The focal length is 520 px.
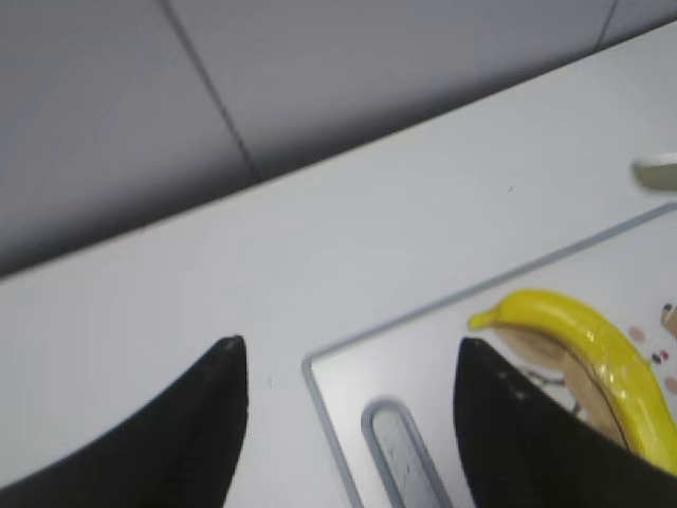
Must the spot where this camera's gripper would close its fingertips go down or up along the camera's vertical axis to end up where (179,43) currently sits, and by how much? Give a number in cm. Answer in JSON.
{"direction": "up", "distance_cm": 17.8}

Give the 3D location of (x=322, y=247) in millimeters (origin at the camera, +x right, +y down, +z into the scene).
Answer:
(-18, 8, 473)

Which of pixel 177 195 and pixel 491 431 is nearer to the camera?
pixel 491 431

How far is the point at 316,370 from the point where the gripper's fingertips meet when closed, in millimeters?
313

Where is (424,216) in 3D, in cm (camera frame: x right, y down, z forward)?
(7.6, -2.0, 47.2)

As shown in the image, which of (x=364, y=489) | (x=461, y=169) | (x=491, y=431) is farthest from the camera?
(x=461, y=169)

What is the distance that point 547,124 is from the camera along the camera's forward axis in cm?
49.5

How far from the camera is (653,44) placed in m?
0.518

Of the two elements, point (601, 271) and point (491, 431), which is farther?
point (601, 271)

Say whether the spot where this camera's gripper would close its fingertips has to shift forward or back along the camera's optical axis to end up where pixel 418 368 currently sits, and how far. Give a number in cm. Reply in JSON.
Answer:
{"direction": "forward", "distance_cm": 29.3}

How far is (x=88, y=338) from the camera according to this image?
1.525 ft

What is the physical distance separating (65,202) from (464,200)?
1.216 ft

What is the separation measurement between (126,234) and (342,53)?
0.962 feet

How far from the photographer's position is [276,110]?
48.9 centimetres

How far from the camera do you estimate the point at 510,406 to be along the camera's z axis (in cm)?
8.7

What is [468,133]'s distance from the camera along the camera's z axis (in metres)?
0.503

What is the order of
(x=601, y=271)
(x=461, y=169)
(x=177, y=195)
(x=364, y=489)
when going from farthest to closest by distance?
1. (x=177, y=195)
2. (x=461, y=169)
3. (x=601, y=271)
4. (x=364, y=489)

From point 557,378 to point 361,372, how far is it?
0.493 ft

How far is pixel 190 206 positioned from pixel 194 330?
0.158 m

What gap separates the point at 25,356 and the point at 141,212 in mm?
167

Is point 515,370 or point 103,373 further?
point 103,373

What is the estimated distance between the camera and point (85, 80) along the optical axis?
15.23 inches

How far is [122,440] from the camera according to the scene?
0.250 feet

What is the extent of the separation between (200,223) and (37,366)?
0.612 feet

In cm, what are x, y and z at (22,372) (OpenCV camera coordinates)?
(-28.0, 11.7, 46.0)

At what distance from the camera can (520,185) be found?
47.2 centimetres

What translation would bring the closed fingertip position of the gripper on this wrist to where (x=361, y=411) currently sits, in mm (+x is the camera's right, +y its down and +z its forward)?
(13, 103, 287)
